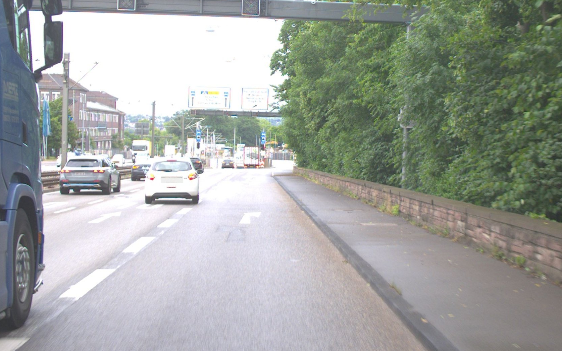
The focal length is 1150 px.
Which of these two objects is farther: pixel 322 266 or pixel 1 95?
pixel 322 266

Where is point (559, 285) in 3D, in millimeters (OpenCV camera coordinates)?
(3167, 1248, 13118)

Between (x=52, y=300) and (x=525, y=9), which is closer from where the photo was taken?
(x=52, y=300)

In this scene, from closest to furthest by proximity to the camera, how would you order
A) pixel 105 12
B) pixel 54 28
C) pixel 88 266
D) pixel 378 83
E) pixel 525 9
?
pixel 54 28 < pixel 88 266 < pixel 525 9 < pixel 105 12 < pixel 378 83

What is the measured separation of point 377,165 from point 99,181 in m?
10.3

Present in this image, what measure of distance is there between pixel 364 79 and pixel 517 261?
26.6 m

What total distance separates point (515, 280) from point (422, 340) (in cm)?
444

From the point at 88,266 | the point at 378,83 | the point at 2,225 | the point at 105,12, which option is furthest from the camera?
the point at 378,83

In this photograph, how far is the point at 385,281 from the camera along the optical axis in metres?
13.9

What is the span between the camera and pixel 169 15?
104 ft

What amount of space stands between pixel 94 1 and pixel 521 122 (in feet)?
52.6

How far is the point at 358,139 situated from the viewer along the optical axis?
47507mm

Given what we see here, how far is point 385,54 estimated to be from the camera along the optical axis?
4175 cm

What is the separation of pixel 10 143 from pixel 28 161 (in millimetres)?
850

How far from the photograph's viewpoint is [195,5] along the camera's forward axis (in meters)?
31.6

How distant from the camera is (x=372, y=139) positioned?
4465cm

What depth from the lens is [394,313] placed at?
11421 millimetres

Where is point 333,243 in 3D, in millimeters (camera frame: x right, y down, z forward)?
(934, 1199, 20466)

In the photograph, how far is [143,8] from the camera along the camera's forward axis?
31.2 m

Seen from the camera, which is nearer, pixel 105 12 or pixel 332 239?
pixel 332 239

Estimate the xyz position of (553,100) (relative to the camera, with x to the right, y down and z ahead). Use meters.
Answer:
(3.97, -1.08, 16.79)

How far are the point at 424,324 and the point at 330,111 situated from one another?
152 ft

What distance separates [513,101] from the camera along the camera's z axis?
58.9 feet
